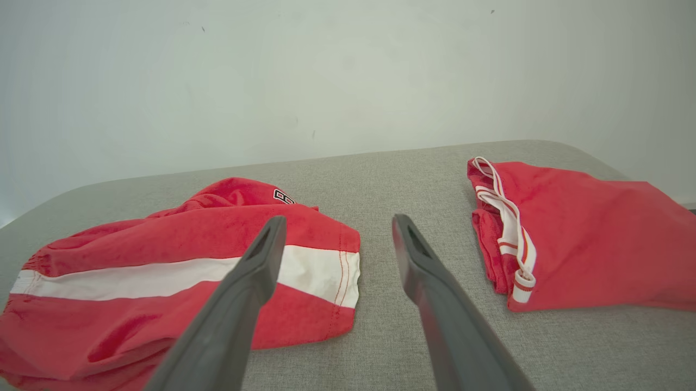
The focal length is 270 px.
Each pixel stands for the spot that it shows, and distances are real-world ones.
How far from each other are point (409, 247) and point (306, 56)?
0.588m

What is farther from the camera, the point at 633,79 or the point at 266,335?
the point at 633,79

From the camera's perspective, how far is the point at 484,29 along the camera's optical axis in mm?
506

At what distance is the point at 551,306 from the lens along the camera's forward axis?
7.34 inches

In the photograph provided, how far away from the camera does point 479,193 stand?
0.879 feet

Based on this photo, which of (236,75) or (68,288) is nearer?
(68,288)

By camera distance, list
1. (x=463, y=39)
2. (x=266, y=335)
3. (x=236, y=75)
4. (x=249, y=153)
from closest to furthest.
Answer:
(x=266, y=335) < (x=463, y=39) < (x=236, y=75) < (x=249, y=153)

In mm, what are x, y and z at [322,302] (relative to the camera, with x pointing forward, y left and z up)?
(198, 19, -65)

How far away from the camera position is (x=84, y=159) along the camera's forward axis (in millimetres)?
727

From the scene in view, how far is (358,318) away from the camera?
0.684ft

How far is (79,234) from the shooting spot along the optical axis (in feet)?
0.805

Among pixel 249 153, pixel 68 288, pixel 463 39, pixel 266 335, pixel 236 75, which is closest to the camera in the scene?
pixel 266 335

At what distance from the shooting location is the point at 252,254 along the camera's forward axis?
8.9 centimetres

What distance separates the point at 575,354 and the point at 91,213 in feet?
2.000

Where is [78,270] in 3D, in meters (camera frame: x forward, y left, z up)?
(0.228, 0.244, -0.050)

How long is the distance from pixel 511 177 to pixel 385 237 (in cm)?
14.6

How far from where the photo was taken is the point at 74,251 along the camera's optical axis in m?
0.223

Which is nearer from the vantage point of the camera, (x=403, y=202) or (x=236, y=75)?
(x=403, y=202)

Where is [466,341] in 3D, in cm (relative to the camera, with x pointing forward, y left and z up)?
(6.1, -2.8, -3.0)

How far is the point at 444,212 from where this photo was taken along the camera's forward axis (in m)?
0.295

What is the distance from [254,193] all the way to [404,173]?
8.30 inches

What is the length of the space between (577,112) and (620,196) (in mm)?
482

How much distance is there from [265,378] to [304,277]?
2.95 inches
